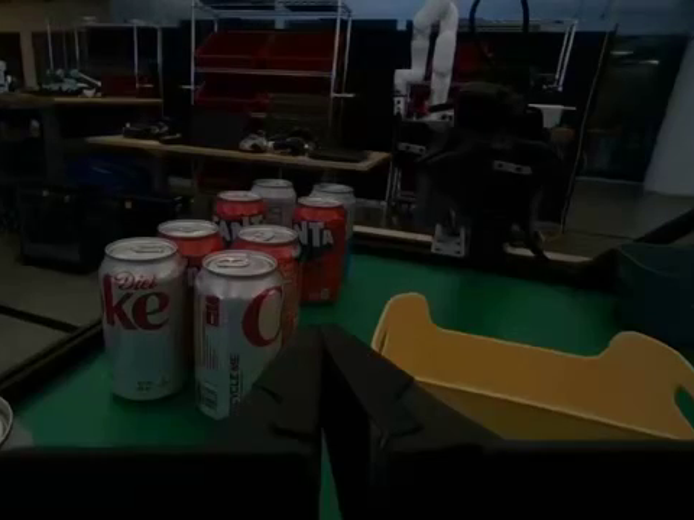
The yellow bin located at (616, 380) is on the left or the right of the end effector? right
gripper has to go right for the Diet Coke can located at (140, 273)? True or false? False
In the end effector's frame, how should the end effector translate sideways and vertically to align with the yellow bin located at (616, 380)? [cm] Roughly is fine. 25 right and 15 down
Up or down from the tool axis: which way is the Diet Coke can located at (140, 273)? down
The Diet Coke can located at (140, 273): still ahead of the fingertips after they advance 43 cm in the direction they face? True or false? False
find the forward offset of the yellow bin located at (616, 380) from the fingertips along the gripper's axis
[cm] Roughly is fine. 21
